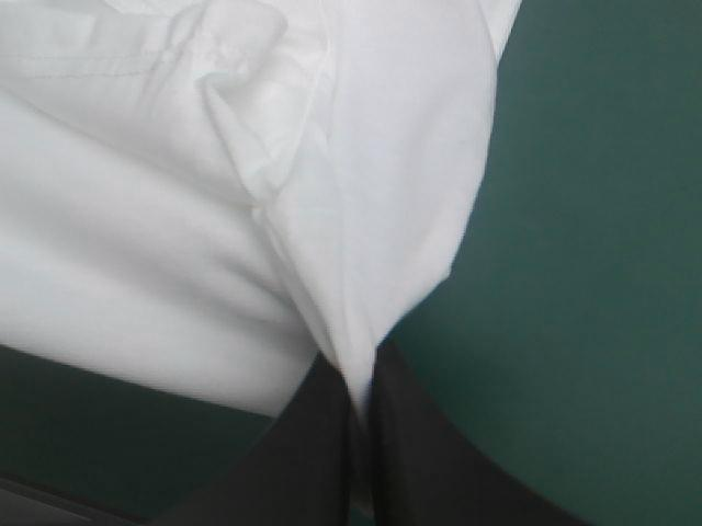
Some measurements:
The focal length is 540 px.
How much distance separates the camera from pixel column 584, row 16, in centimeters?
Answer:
~22.7 centimeters
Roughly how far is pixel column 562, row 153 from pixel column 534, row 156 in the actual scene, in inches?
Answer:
~0.4 inches
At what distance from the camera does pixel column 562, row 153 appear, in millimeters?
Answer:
~222 millimeters
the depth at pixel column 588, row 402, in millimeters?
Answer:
~210 millimeters
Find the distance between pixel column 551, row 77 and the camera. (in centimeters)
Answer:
~22.6 centimeters
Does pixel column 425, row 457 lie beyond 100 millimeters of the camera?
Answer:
No
